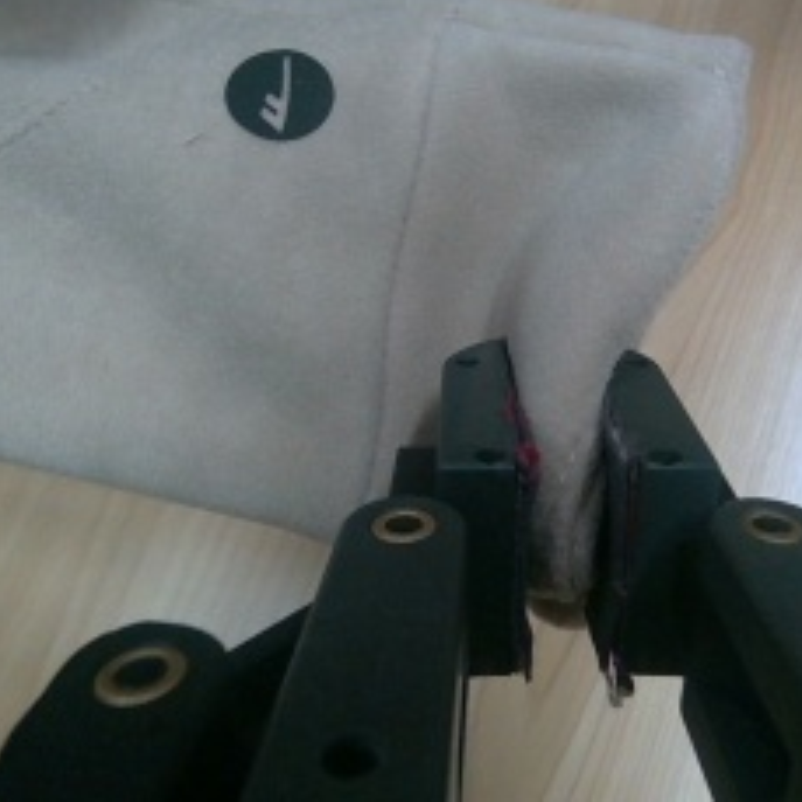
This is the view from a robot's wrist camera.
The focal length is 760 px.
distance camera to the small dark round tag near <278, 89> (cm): 18.8
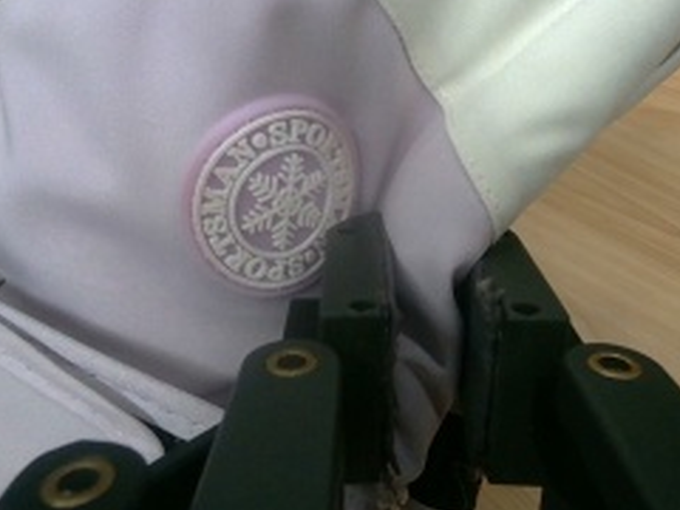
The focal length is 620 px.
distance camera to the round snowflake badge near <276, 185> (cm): 8.6
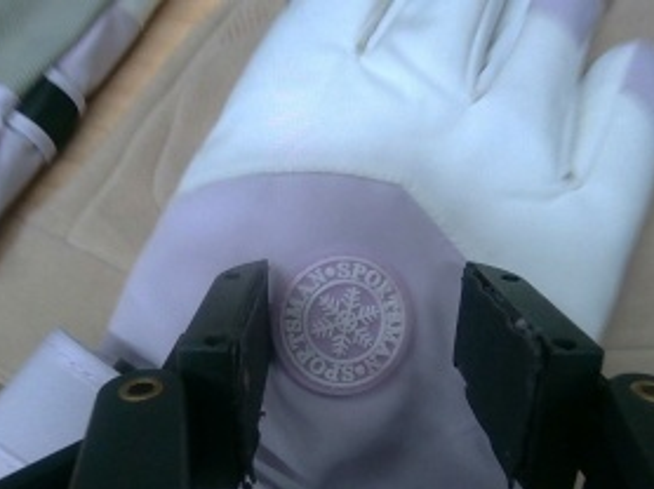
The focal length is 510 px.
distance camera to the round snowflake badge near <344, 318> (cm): 9.9
